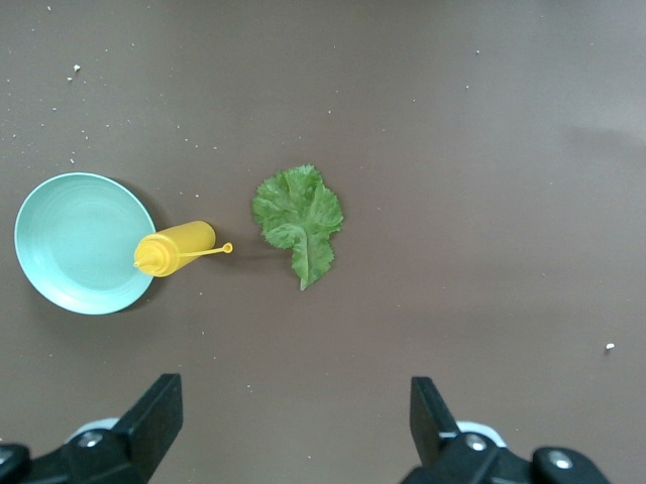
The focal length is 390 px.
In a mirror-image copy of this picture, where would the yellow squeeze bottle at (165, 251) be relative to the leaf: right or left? right
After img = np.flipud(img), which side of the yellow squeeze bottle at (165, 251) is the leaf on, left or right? right
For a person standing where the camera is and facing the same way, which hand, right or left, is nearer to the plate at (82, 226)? left
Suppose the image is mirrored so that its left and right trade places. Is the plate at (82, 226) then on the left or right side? right
